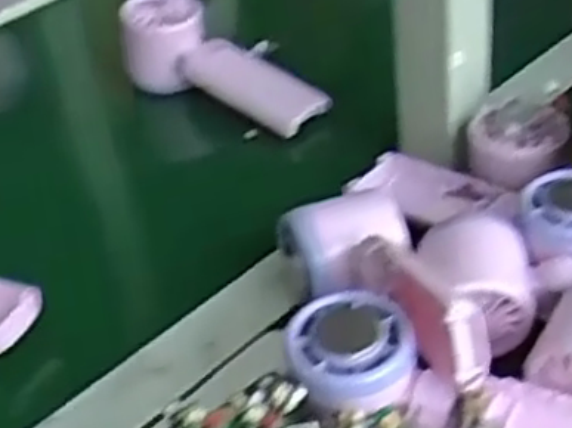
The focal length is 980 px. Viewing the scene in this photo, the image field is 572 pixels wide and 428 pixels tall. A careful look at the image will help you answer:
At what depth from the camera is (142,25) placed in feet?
2.29

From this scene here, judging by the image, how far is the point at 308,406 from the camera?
0.41 meters

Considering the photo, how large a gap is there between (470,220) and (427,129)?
4.35 inches

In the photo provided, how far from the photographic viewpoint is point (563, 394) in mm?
415

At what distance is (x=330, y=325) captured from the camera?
42.4 centimetres

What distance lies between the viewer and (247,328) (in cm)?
49.8

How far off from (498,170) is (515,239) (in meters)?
0.07

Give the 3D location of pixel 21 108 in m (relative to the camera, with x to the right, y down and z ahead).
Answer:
(-0.222, -0.088, 0.871)

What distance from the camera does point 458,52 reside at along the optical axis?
1.829ft

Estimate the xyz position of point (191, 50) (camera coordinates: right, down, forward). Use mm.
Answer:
(-63, -112, 698)

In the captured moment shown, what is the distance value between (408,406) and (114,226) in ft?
1.93

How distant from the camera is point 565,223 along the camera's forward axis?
18.78 inches

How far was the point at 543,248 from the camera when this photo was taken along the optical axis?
48.3cm

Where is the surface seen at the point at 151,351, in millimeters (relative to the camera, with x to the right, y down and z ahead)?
(-67, 71, 506)

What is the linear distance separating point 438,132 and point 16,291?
25.3 centimetres

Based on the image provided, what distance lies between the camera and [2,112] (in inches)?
33.88
